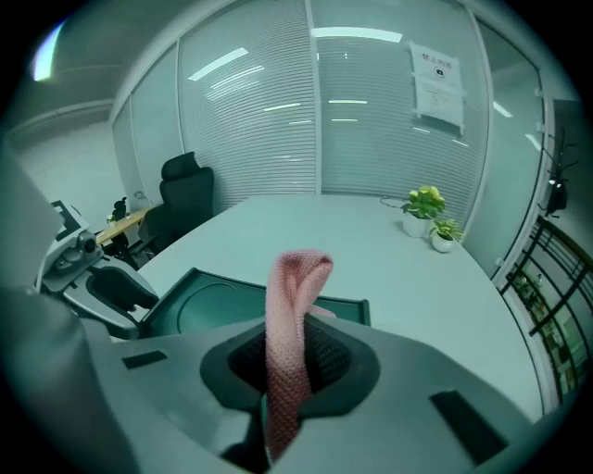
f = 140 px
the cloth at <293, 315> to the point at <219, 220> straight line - 58 centimeters
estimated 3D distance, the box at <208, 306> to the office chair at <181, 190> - 111 centimeters
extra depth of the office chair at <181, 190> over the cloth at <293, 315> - 74 centimeters
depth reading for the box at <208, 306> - 14 centimeters
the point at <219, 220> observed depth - 55 centimeters
